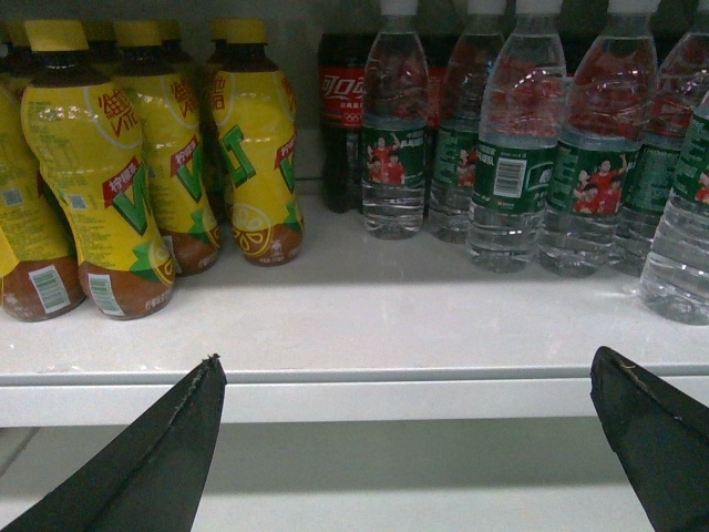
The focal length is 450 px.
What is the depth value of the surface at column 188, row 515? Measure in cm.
8.4
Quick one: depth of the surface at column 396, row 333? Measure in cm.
33.7
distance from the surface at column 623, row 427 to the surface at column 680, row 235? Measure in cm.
29.9
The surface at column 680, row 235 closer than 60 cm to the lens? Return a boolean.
true
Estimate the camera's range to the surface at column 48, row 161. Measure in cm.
27.7
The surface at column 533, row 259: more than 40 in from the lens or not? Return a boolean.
false
